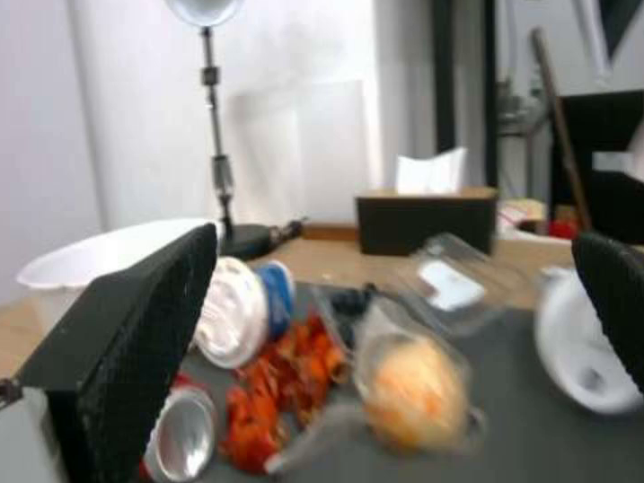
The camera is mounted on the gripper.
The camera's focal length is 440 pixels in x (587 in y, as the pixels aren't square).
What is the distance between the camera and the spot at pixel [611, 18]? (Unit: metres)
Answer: 1.025 m.
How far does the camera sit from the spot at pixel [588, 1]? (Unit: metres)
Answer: 1.033 m.
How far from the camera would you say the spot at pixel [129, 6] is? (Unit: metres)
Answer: 1.132 m.
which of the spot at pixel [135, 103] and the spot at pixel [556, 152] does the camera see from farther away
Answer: The spot at pixel [556, 152].
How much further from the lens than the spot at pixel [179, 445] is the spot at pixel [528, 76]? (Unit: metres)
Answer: 1.997 m.
